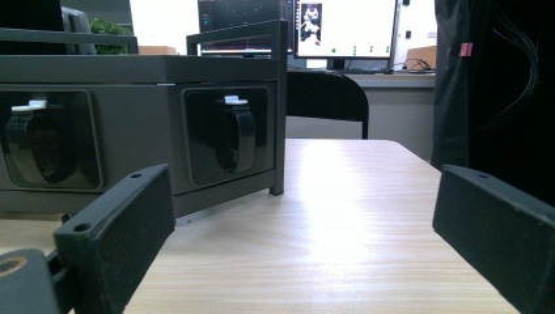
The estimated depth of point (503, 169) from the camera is one hundred twenty-one centimetres.
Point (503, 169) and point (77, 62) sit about one hundred fifty-one centimetres from each other.
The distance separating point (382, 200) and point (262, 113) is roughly fifteen centimetres.
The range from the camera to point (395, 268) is eighteen centimetres.
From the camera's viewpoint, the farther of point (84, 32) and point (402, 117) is point (84, 32).
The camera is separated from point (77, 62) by twenty centimetres.
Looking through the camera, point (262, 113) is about twenty-four centimetres away.
